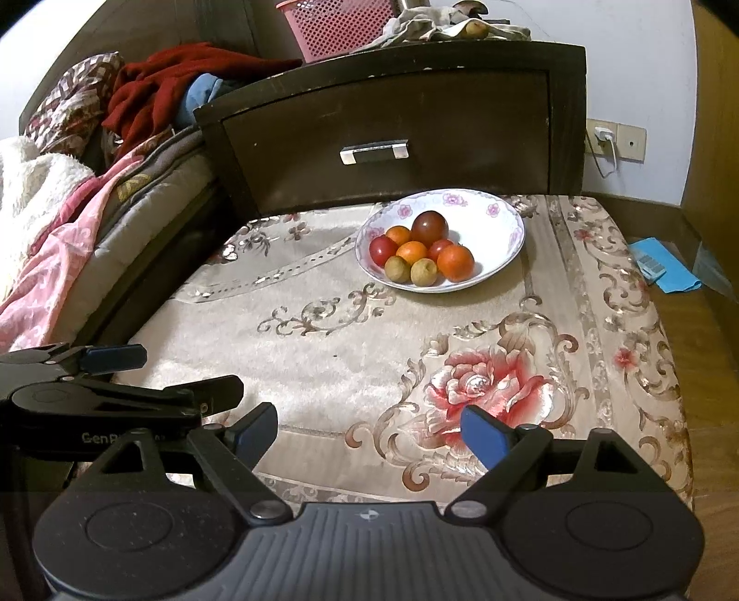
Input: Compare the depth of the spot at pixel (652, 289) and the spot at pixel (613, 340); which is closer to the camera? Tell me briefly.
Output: the spot at pixel (613, 340)
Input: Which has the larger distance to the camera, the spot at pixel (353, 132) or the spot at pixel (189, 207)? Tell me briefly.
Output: Probably the spot at pixel (189, 207).
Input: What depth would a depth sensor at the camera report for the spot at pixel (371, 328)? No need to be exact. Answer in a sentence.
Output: Its depth is about 33cm.
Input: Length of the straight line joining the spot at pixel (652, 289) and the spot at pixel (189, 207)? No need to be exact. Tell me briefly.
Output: About 95cm, straight-line.
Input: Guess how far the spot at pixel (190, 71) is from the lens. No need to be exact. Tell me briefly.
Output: Roughly 41cm from the viewpoint.
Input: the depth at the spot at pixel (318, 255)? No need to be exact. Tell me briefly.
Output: Roughly 43cm.
